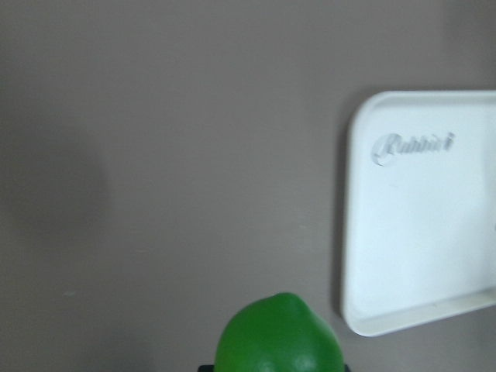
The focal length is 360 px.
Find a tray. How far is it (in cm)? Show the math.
Position in the image: (418, 232)
Endpoints: (418, 91), (418, 325)
Size in pixels = 325 - 91 = 234 px
Physical size: about 22.2 cm
Distance from the camera = focal length * physical size / size in pixels = 360 * 22.2 / 234 = 34.2 cm
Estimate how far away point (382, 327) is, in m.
0.337
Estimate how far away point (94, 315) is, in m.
0.245
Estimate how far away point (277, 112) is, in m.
0.260
